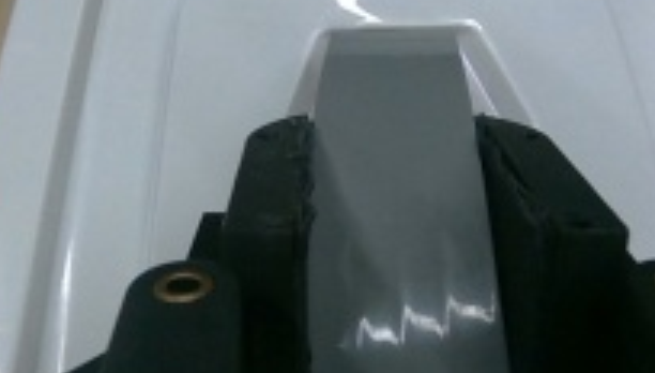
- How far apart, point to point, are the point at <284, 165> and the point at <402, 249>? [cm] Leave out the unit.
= 1.9
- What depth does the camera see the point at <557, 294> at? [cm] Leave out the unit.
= 7.8
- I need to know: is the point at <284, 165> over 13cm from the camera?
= No.
